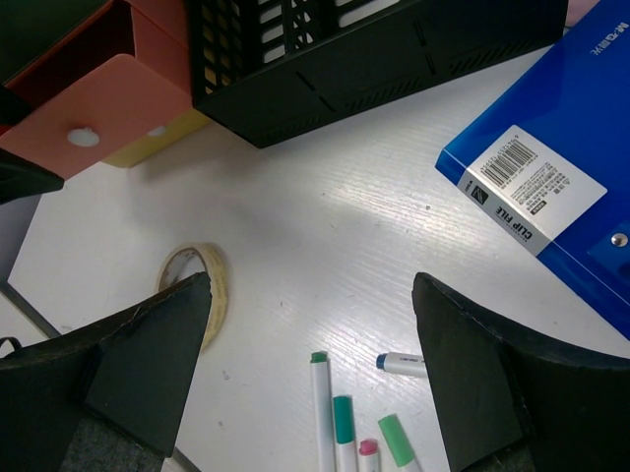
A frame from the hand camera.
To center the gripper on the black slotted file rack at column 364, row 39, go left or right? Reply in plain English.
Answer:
With the gripper as reference, the black slotted file rack at column 364, row 39 sits to the right.
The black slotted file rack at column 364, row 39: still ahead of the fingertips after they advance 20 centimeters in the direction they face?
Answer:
No
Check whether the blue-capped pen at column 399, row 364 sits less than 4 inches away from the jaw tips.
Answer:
No
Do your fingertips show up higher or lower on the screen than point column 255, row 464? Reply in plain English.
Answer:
The fingertips are higher in the picture.
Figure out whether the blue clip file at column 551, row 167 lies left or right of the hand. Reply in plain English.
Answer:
To center on the blue clip file at column 551, row 167, the arm must translate right.
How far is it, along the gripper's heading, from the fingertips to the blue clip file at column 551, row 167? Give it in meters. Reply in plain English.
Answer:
In the gripper's forward direction, the gap from the tips to the blue clip file at column 551, row 167 measures 0.106 meters.
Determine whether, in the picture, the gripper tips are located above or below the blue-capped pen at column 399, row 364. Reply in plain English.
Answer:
The gripper tips appear above the blue-capped pen at column 399, row 364 in the picture.
